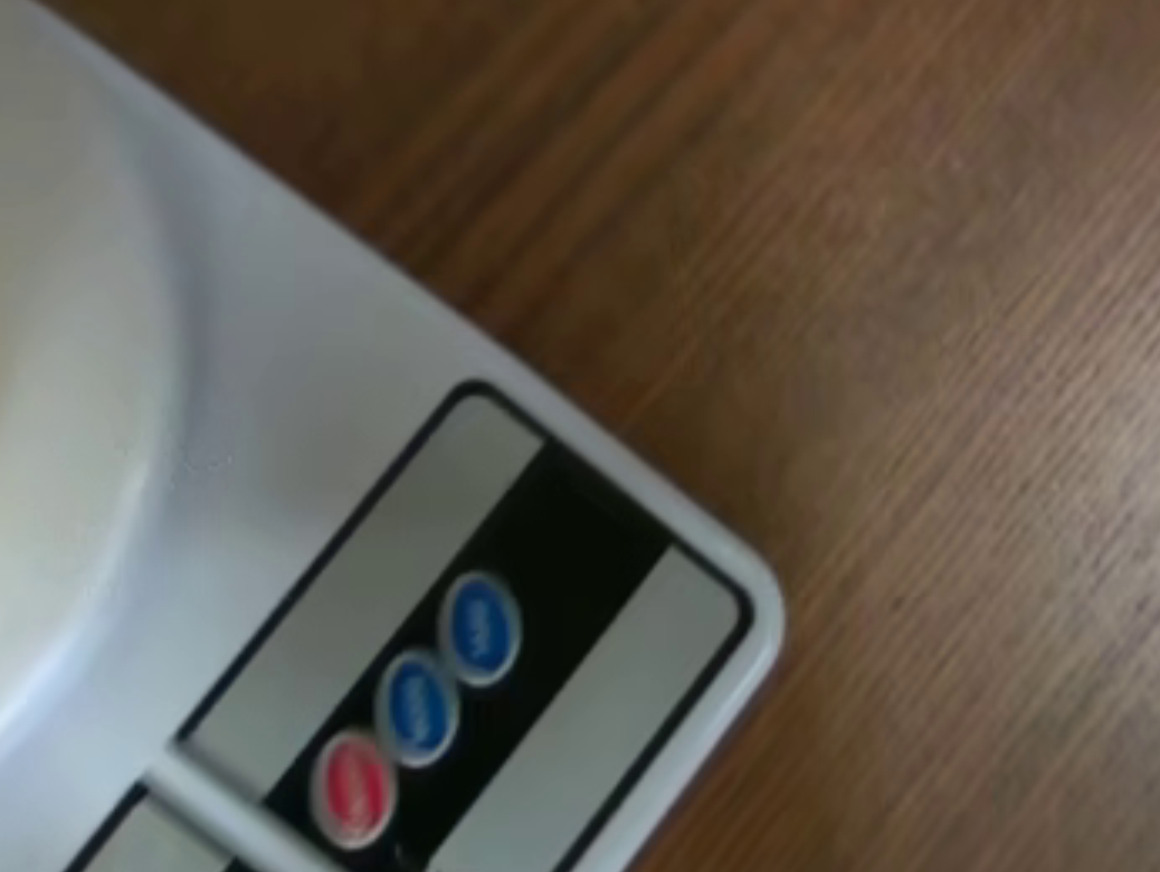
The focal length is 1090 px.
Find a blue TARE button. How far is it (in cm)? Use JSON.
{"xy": [481, 622], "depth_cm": 15.6}
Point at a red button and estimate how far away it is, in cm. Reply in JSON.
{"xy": [357, 776], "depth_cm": 15.3}
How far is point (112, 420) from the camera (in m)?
0.144
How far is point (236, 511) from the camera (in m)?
0.155
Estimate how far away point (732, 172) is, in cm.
18.7
